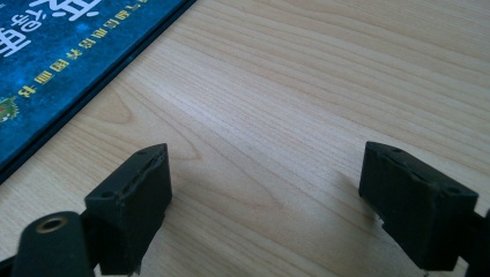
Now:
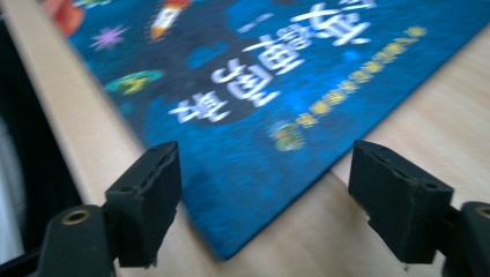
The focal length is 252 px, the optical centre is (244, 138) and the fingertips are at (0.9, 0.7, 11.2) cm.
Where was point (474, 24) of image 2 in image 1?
out of view
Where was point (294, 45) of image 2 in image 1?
[28, 27]
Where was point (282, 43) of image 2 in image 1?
[15, 27]
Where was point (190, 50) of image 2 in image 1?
out of view
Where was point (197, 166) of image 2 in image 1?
out of view
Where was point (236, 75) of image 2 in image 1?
out of view
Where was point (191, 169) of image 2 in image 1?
out of view
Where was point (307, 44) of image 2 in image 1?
[41, 24]
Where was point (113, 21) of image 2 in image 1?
out of view
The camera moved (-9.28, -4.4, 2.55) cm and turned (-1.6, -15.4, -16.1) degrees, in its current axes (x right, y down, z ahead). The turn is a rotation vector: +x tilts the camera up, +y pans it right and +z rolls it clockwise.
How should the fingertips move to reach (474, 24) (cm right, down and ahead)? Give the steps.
In image 1: out of view, so can't triangulate
Estimated depth ≈ 14.5 cm
Right of the camera = (x − centre x) × depth ÷ focal length = (474 − 244) × 14.5 ÷ 252 = 13.2 cm
Down from the camera = (y − centre y) × depth ÷ focal length = (24 − 138) × 14.5 ÷ 252 = -6.6 cm
Offset = (right, down, depth) − fingertips = (13.2, -6.6, 14.5) − (0.9, 0.7, 11.2) = (12.3, -7.3, 3.3) cm
Between the fingers? no
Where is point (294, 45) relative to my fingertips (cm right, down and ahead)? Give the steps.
In image 1: (28, 27)
Lens distortion: small
Without the rotation = (28, 27) rotated by (1.6, 15.4, 16.1) degrees = (155, -4)
Parallax in x = 155 − 294 = -139 px
Pixels from centre = 155 − 244 = -89 px
Depth = (focal length × move right − pixels from centre × move ahead) ÷ parallax = (252 × (-9.28) − (-89) × 2.55) ÷ (-139) = (-2338.56 − (-226.95)) ÷ (-139) = -2111.61 ÷ (-139) = 15.2 cm
Right of the camera = (x − centre x) × depth ÷ focal length = (294 − 244) × 15.2 ÷ 252 = 3.0 cm
Down from the camera = (y − centre y) × depth ÷ focal length = (45 − 138) × 15.2 ÷ 252 = -5.6 cm
Offset = (right, down, depth) − fingertips = (3.0, -5.6, 15.2) − (0.9, 0.7, 11.2) = (2.1, -6.3, 4.0) cm
Between the fingers? no
